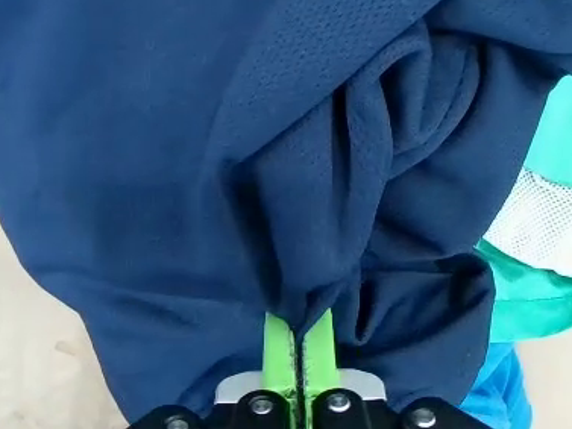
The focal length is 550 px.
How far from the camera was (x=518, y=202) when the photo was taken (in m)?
0.195

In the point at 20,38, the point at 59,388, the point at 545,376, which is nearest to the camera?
the point at 20,38

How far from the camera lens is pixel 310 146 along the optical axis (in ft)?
0.383

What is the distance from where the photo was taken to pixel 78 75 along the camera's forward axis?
139 millimetres

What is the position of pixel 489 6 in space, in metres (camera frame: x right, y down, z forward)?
(0.050, -0.051, 0.123)

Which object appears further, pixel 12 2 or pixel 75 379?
pixel 75 379

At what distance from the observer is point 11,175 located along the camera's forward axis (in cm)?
14.9

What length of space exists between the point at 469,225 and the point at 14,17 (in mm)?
141

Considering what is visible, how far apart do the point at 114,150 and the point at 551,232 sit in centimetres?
16.6

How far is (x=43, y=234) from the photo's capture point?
14.8cm

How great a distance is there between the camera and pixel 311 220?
119 millimetres

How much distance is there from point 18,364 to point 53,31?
0.717ft

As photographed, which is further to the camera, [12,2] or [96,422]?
[96,422]

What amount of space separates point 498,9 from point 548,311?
0.503 feet

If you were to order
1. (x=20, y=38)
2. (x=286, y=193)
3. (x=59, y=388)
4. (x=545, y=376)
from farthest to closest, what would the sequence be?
(x=545, y=376) > (x=59, y=388) > (x=20, y=38) > (x=286, y=193)

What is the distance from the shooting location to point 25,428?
0.288 metres

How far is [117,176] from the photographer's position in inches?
5.44

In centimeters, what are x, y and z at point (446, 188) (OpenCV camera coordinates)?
(4.2, -0.7, 13.8)

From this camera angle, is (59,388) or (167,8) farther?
(59,388)

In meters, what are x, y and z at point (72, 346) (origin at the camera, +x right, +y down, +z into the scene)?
(-0.119, 0.074, 0.285)

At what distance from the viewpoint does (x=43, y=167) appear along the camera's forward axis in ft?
0.477

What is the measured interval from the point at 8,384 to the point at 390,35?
0.288 m

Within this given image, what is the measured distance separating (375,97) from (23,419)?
0.287 meters
